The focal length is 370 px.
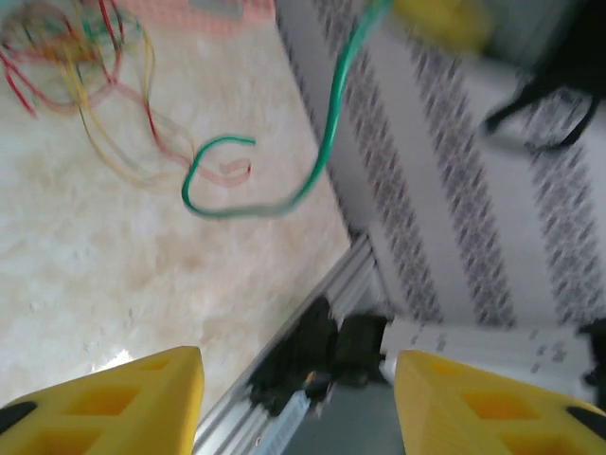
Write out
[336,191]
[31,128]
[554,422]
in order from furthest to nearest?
[336,191]
[31,128]
[554,422]

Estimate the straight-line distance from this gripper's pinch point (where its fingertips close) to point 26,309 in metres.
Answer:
0.283

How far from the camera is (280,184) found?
559 mm

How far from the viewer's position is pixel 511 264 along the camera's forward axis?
2.143 feet

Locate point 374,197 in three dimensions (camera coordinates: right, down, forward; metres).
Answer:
(0.152, -0.065, 0.731)

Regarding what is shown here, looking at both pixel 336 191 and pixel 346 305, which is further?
pixel 336 191

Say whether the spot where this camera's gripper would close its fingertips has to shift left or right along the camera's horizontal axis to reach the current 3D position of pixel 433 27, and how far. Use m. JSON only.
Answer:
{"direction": "right", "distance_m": 0.032}

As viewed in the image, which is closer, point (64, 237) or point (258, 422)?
point (64, 237)

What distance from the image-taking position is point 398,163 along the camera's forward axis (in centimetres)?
67.9

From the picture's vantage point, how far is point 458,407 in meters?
0.065

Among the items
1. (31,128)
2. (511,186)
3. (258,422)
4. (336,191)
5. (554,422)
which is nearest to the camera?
(554,422)

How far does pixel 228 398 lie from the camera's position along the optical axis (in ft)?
1.403

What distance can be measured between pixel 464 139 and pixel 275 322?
0.421 m

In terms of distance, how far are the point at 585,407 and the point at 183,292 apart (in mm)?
378

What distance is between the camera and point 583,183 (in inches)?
21.63

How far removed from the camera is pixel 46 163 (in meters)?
0.307

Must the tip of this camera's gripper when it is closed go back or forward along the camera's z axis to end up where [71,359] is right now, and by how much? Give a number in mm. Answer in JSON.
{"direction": "forward", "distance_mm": 210}

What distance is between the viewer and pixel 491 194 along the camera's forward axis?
621 millimetres

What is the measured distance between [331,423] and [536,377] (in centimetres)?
34.6

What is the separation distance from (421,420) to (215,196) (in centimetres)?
40.5

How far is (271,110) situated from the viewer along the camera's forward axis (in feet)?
1.852

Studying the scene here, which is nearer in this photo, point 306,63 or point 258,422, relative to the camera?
point 258,422

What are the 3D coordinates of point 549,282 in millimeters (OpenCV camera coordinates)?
(434, 88, 633)

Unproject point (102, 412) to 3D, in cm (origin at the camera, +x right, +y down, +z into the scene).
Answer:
(-3.9, 3.6, 7.3)

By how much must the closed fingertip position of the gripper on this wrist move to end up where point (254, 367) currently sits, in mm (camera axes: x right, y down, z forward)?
(-54, 138, 374)

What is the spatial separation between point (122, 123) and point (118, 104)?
0.063ft

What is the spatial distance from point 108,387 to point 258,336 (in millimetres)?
422
